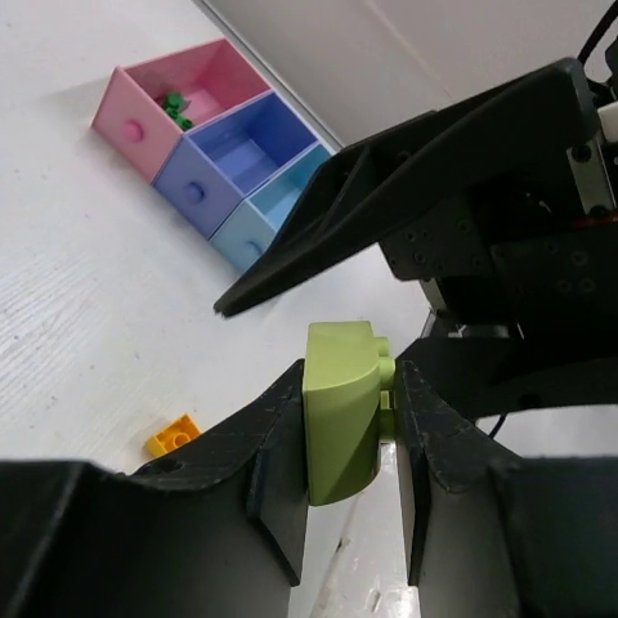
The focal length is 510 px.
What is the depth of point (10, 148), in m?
0.41
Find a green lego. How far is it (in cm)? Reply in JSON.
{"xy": [348, 367], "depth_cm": 12.3}
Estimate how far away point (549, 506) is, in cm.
3.2
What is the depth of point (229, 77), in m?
0.57
